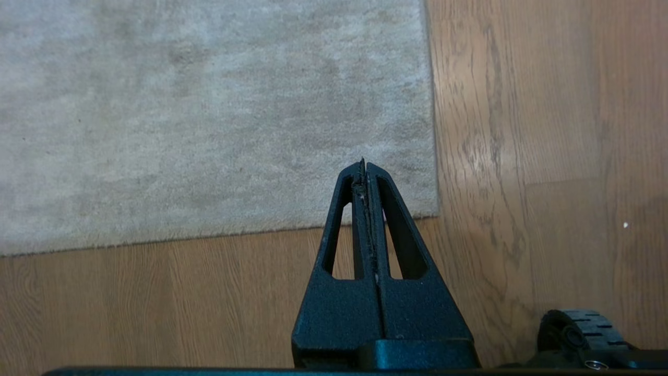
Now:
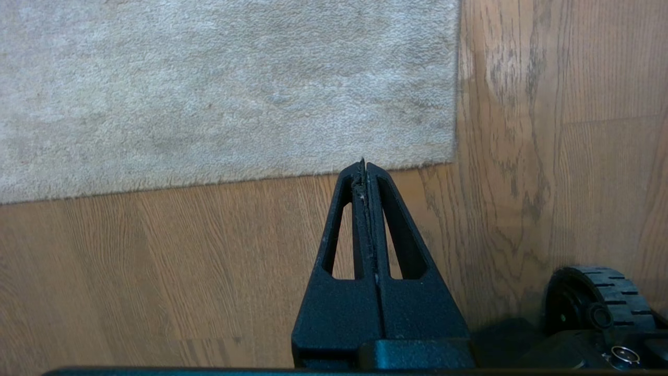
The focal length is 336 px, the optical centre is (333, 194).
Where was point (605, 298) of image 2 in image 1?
[583, 331]
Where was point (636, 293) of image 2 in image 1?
[611, 327]
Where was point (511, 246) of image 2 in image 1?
[498, 293]
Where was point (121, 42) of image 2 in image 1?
[179, 122]
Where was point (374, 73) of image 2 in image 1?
[371, 144]
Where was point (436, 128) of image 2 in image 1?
[421, 187]
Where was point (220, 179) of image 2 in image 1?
[243, 230]
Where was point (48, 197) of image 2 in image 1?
[94, 245]
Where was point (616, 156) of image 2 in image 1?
[574, 211]
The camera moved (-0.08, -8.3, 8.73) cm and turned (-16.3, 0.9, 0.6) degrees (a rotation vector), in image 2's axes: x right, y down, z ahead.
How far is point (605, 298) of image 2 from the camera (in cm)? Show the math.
Match in image 1: (583, 331)
Lens distortion: small
Corrected for the turn = (583, 331) rotated by (16.3, -0.9, -0.6) degrees = (559, 225)
Parallax in y = 225 - 298 = -73 px
Pixels from centre = 225 - 194 = 31 px
Depth = (focal length * move down - pixels from centre * move ahead) / parallax = (336 * (-8.3) - 31 * 8.73) / (-73) = (-2788.8 - 270.63) / (-73) = -3059.43 / (-73) = 41.9 cm
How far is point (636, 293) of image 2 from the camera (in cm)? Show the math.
Match in image 1: (611, 327)
Lens distortion: small
Corrected for the turn = (611, 327) rotated by (16.3, -0.9, -0.6) degrees = (586, 222)
Parallax in y = 222 - 293 = -71 px
Pixels from centre = 222 - 194 = 28 px
Depth = (focal length * move down - pixels from centre * move ahead) / parallax = (336 * (-8.3) - 28 * 8.73) / (-71) = (-2788.8 - 244.44) / (-71) = -3033.24 / (-71) = 42.7 cm
